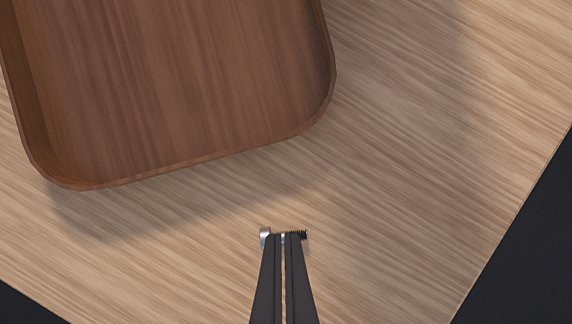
Q1. Find the depth of the bolt seen at x=268, y=230. Reply in plain English.
A1. It's 200 mm away.

Q2. Say the depth of the spot at pixel x=231, y=188. Reply in plain English.
A2. It's roughly 211 mm from the lens.

Q3. Range to the spot at pixel x=219, y=124? Reply in plain English.
A3. The camera is 207 mm from the spot at pixel x=219, y=124.

Q4. How far is the spot at pixel x=87, y=86 from me, looking through this camera? Reply in plain English.
A4. Around 211 mm.

Q5. How far does the spot at pixel x=221, y=42 sit from the bolt seen at x=268, y=230? Reply in plain English.
A5. The distance is about 92 mm.

